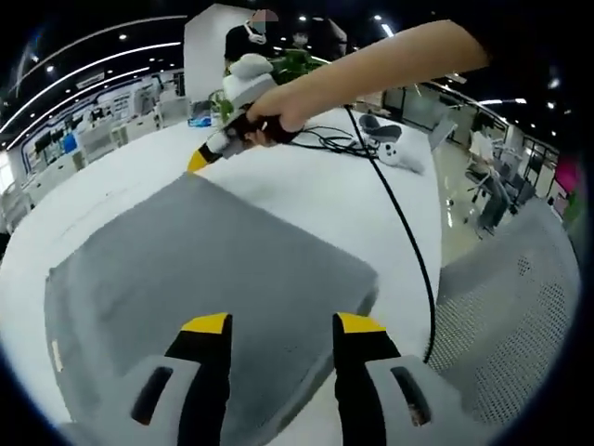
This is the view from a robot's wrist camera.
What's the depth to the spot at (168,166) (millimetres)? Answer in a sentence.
The picture puts the spot at (168,166) at a depth of 390 mm.
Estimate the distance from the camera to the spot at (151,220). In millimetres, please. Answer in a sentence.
Seen from the camera, the spot at (151,220) lies at a depth of 241 mm.
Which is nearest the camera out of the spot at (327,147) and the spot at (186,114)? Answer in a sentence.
Measured from the camera, the closer of the spot at (327,147) and the spot at (186,114) is the spot at (327,147).
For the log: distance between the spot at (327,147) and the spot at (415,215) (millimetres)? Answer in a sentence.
The real-world distance between the spot at (327,147) and the spot at (415,215) is approximately 287 mm.
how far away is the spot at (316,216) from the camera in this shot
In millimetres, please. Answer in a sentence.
The camera sees the spot at (316,216) at a depth of 266 mm.
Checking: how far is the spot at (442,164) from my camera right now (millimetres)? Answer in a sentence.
The camera sees the spot at (442,164) at a depth of 3132 mm.
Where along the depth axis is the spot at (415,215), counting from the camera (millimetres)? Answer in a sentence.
The estimated depth of the spot at (415,215) from the camera is 287 mm.
